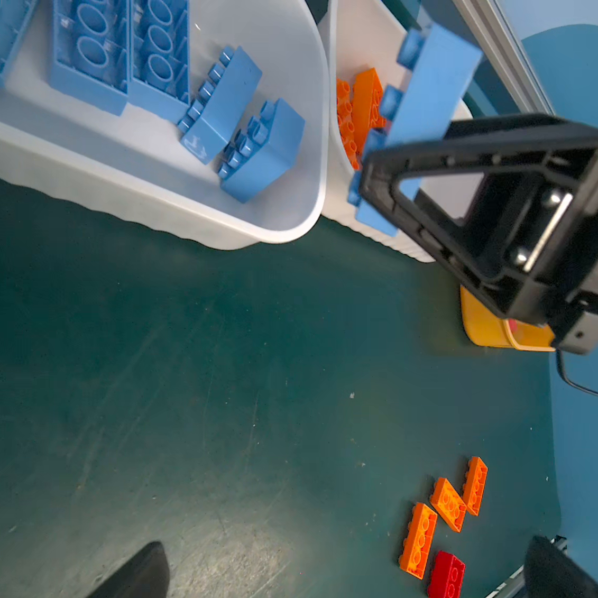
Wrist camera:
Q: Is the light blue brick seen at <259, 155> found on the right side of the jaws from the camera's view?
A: no
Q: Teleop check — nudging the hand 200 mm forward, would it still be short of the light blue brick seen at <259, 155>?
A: no
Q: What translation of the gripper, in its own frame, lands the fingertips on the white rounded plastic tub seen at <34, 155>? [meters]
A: left 0.115 m, up 0.085 m, forward 0.082 m
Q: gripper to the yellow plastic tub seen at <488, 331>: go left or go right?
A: right
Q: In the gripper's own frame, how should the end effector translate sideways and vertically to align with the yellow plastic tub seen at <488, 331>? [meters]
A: right 0.187 m, down 0.117 m
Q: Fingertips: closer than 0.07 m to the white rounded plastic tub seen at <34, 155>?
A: no
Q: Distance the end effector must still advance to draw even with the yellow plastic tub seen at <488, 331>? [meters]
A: 0.357 m
